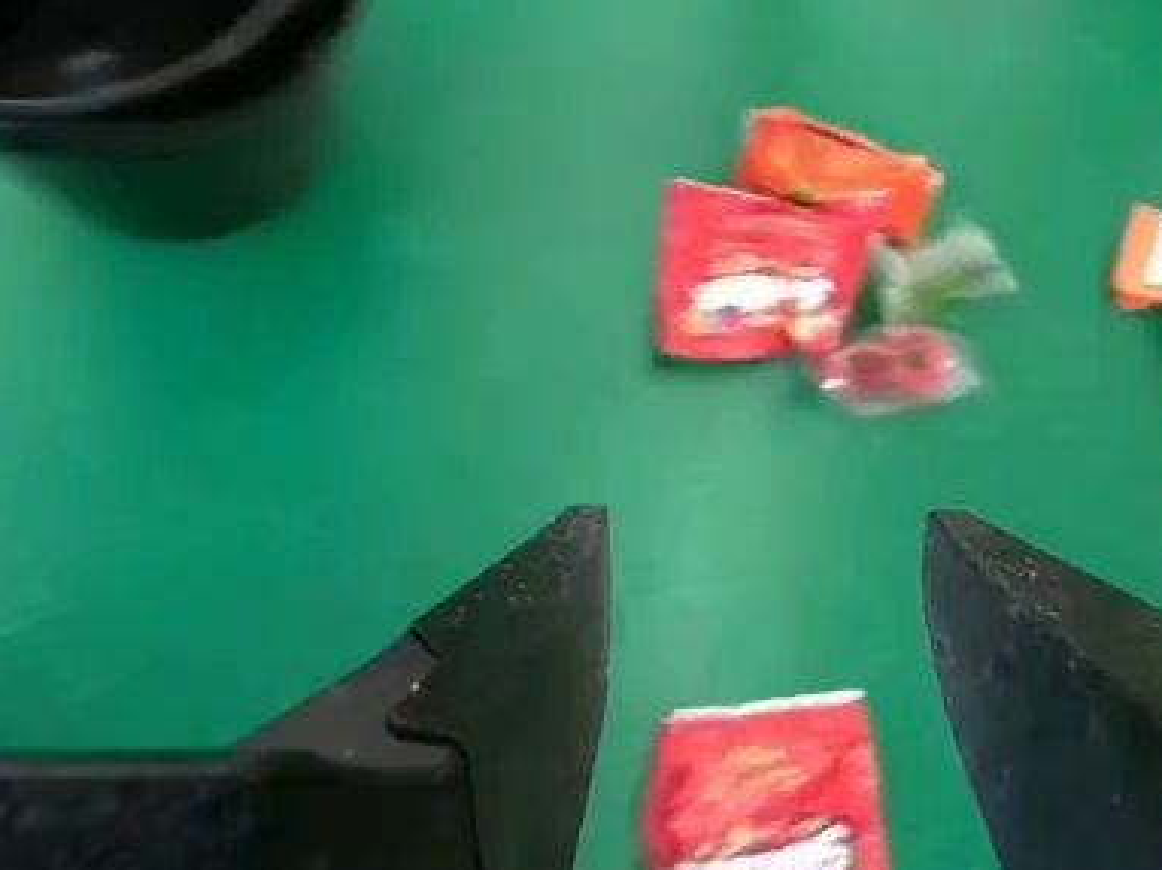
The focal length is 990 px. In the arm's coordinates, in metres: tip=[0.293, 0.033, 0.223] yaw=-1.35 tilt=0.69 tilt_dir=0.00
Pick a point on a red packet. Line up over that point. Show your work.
Red packet: at (763, 801)
Where the gripper would land: (594, 654)
Error right in the picture ≈ 0.054 m
Error up in the picture ≈ -0.046 m
Picture right, in the arm's axes = (cos(yaw), sin(yaw)) = (cos(-1.35), sin(-1.35)) = (0.219, -0.976)
Picture up, in the arm's axes = (-sin(yaw), cos(yaw)) = (0.976, 0.219)
Move = error right × picture right + error up × picture up = 0.054 × (0.219, -0.976) + (-0.046) × (0.976, 0.219) = (-0.033, -0.063) m
Goal = tip + move = (0.293, 0.033) + (-0.033, -0.063) = (0.260, -0.030) m
Distance to move = √((-0.033)² + (-0.063)²) = 0.071 m
Already lined up (within 0.02 m)? 0.071 ≥ 0.02, so no
